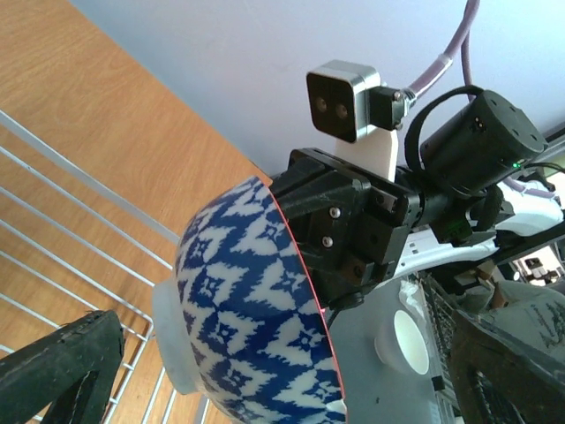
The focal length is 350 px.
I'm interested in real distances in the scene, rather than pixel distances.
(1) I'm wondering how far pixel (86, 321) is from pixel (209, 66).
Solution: Close to 61.5 cm.
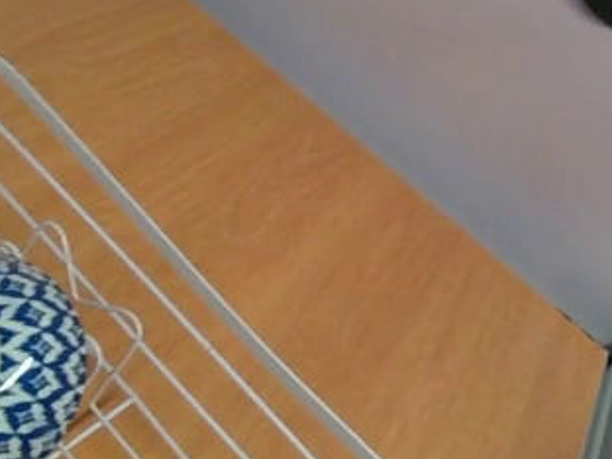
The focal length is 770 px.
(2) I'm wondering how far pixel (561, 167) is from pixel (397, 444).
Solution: Close to 33.9 cm.
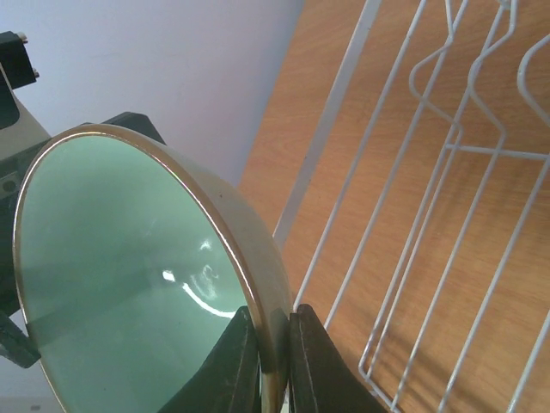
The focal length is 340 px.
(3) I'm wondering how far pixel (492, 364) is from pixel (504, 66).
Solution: Close to 20.4 cm.
